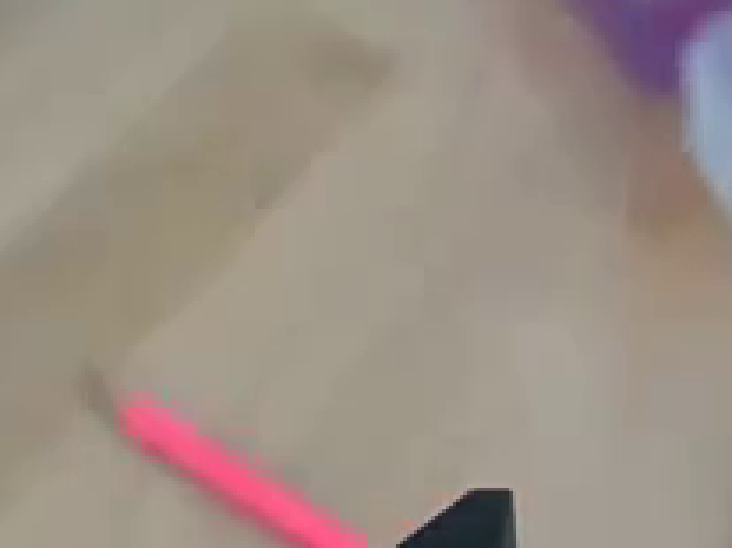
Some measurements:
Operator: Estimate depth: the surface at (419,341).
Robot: Its depth is about 10.7 inches.
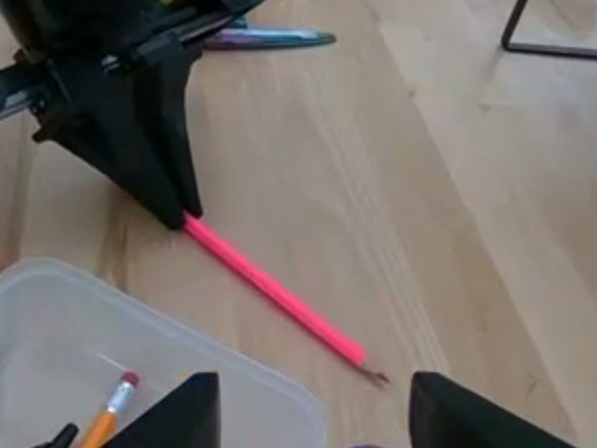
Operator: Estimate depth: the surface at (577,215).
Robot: Its depth is about 15.4 inches.
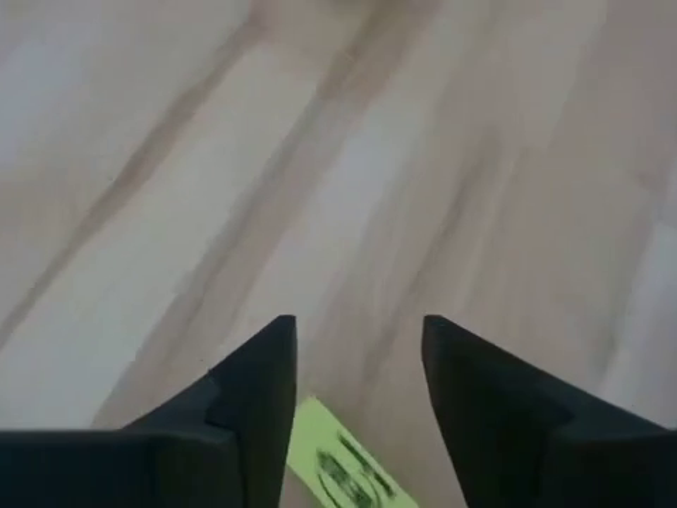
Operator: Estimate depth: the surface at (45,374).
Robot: Its depth is about 5.6 inches.
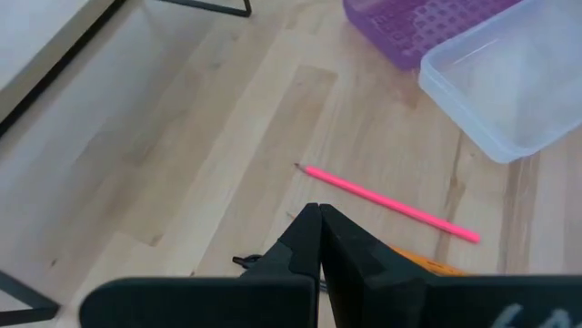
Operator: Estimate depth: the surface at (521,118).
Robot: Its depth is about 11.3 inches.
